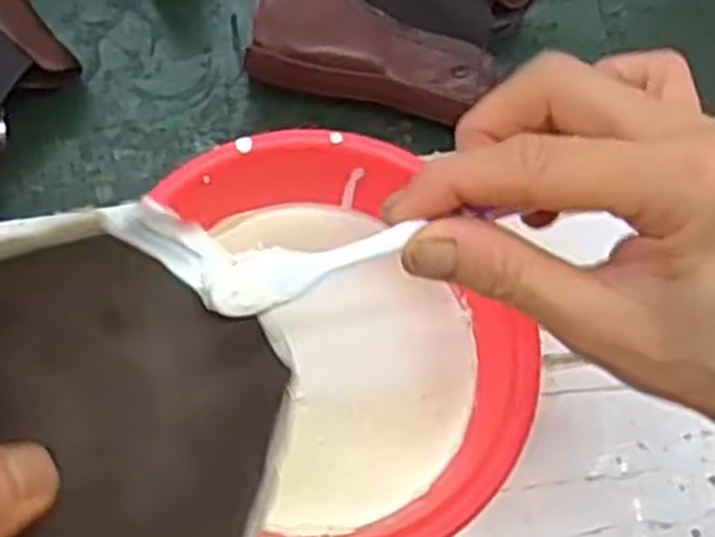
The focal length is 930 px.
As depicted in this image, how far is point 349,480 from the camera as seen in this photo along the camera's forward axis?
42.3 centimetres

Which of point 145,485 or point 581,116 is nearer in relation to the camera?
point 145,485

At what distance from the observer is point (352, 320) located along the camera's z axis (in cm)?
46.2

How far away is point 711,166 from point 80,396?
7.23 inches

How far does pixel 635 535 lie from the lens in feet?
1.526

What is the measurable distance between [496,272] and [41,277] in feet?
0.428

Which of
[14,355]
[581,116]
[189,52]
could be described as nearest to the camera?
[14,355]

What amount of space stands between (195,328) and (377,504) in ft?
0.607

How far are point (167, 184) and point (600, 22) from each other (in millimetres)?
318

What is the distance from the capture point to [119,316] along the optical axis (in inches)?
10.08

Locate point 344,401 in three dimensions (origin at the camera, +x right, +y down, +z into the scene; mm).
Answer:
(-7, 63, 444)

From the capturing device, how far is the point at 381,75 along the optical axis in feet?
1.739

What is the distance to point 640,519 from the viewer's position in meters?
0.467

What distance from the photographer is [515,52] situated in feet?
1.915

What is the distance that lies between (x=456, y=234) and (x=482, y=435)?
16.2cm

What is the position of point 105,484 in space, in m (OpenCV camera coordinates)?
(-0.069, 0.058, 0.250)

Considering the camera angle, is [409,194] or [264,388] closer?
[264,388]

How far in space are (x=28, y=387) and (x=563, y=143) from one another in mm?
164

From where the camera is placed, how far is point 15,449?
242 millimetres

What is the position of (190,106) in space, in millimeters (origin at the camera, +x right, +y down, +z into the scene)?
(-101, -98, 552)

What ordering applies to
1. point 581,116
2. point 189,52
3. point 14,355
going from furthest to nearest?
point 189,52 > point 581,116 > point 14,355

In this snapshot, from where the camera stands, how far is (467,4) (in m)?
0.551
